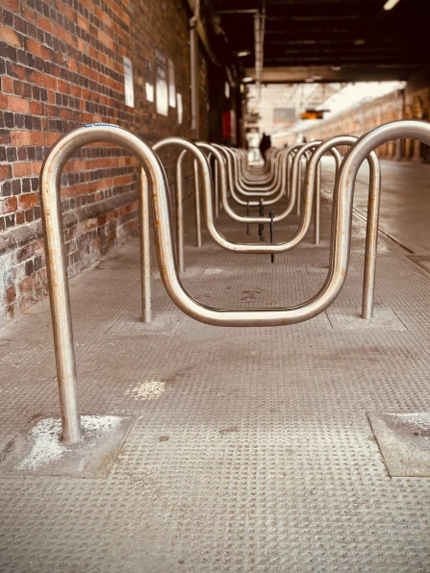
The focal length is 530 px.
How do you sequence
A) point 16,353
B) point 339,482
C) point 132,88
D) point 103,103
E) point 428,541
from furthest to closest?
point 132,88 > point 103,103 > point 16,353 > point 339,482 > point 428,541

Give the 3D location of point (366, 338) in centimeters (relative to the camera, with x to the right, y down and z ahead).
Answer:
(70, 24, 245)

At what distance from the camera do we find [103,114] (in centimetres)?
424

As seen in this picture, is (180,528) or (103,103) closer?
(180,528)

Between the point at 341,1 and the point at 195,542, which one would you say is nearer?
the point at 195,542

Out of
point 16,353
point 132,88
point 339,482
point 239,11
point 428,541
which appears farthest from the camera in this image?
point 239,11

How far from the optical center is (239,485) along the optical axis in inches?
56.6

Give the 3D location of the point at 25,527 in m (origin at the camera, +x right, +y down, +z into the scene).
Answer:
(-0.45, 0.57, 1.31)

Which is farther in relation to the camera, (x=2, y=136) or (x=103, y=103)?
(x=103, y=103)

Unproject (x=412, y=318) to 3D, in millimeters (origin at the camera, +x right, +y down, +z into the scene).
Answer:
(1010, 165, 2714)

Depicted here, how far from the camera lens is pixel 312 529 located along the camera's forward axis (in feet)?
4.16

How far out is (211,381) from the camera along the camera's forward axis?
207 centimetres

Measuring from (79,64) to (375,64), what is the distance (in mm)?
24726

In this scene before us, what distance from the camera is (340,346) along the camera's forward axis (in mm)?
2368

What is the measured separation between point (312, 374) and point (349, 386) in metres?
0.17

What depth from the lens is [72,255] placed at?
11.8ft

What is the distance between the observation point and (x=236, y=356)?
7.56 ft

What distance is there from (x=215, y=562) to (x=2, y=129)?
2.18 m

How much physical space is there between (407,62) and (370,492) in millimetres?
25719

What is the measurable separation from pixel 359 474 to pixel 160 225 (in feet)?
2.87

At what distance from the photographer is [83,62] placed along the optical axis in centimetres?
372

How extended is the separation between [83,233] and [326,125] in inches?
2558

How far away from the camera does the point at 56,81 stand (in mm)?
3228
